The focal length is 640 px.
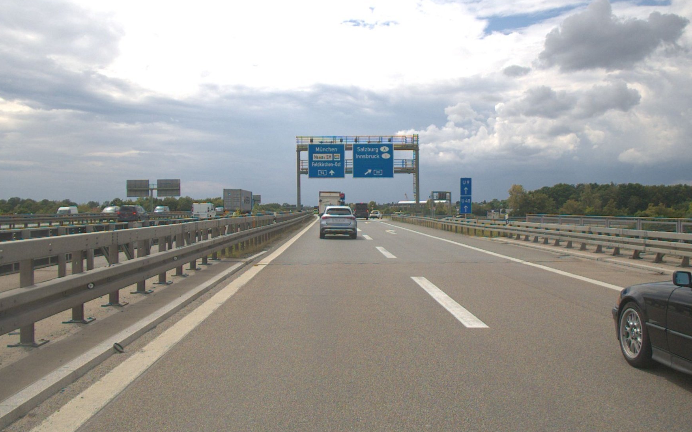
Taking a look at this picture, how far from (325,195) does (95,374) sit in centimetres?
5906

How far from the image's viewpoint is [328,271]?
15.1 m

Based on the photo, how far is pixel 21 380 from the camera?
529 centimetres

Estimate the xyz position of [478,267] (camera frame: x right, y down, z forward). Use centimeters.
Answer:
(343, 126, 1651)

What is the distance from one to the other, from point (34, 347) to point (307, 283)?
6736 mm

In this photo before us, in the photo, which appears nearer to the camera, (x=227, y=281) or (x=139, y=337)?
(x=139, y=337)

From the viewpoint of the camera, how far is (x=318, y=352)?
678 centimetres

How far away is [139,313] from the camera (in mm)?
8487

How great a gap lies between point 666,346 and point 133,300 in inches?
289

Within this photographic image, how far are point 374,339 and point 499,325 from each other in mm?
1943

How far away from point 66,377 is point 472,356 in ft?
12.6

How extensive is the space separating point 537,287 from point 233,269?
671cm

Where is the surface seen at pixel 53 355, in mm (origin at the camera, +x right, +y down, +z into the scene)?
(-2836, 1287, 6193)

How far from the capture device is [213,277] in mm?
13045

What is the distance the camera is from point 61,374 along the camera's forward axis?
216 inches

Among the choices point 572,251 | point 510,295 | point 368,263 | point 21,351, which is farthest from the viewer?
point 572,251

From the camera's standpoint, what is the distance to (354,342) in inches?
285

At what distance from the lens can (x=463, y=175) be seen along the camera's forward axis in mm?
46645

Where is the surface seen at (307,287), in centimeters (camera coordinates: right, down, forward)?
(-72, 130, 1206)

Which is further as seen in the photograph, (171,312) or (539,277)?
(539,277)

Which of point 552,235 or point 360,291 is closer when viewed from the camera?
point 360,291

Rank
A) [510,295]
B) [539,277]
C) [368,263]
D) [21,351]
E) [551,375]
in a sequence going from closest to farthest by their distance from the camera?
[551,375], [21,351], [510,295], [539,277], [368,263]

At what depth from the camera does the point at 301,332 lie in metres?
7.84
